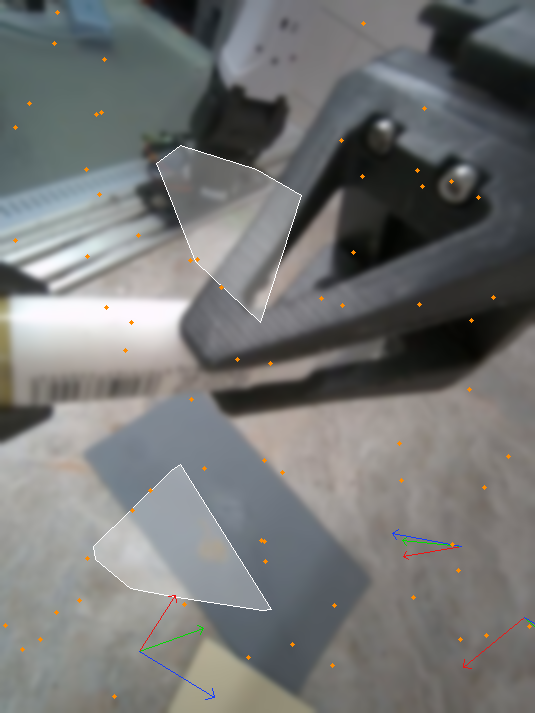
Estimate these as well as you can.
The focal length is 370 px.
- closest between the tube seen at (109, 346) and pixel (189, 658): The tube seen at (109, 346)
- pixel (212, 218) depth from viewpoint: 0.481 meters
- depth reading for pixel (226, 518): 0.302 meters
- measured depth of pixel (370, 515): 0.353 meters
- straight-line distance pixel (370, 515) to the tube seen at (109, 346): 0.336 meters
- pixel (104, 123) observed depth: 0.494 meters
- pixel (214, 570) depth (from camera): 0.281 meters
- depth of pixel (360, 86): 0.087 meters
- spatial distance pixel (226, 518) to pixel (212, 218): 0.366 meters
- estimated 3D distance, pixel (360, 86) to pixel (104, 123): 0.542 meters
